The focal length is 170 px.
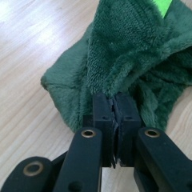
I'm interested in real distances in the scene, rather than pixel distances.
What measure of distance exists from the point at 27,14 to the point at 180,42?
0.258 meters

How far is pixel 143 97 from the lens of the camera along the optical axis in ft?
0.459

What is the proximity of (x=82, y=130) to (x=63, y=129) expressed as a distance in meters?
0.100

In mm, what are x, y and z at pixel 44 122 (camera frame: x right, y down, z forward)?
(-53, 26, 175)

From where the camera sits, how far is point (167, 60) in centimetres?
17.5

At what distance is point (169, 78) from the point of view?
0.172 metres

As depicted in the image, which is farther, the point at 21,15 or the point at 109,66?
the point at 21,15

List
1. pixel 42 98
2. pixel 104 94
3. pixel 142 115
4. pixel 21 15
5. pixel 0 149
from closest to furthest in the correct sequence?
pixel 104 94 → pixel 142 115 → pixel 0 149 → pixel 42 98 → pixel 21 15

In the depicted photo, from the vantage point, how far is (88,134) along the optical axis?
0.074m

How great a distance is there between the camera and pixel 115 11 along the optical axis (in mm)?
116

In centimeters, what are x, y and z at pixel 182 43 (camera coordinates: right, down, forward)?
(5.7, -3.5, 11.6)

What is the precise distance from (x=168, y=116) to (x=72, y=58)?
4.03 inches

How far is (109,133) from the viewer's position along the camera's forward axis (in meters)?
0.079

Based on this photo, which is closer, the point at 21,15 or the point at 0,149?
the point at 0,149

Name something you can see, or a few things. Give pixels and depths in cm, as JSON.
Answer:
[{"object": "cloth", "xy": [137, 51], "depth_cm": 11.8}]

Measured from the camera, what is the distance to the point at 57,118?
17.7 cm

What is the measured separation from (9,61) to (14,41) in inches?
1.58

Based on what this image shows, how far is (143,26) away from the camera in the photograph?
0.373 ft
